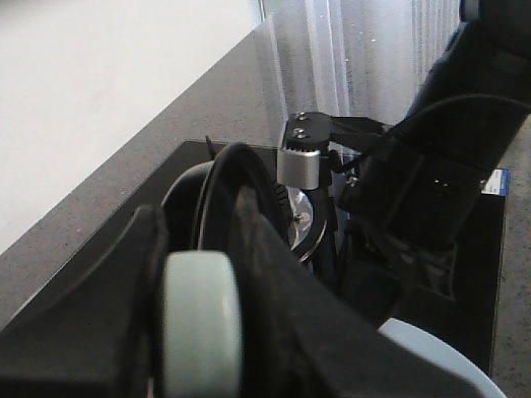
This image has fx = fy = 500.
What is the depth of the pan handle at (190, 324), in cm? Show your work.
Real size ≈ 1.4 cm
Opposite edges: (161, 324), (242, 324)
Size in the image = 242 − 161 = 81 px
Depth = focal length × real size ÷ size in the image = 500 × 1.4 ÷ 81 = 8.6 cm
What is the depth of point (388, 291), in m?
0.307
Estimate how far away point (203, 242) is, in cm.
13.3
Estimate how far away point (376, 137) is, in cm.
29.1
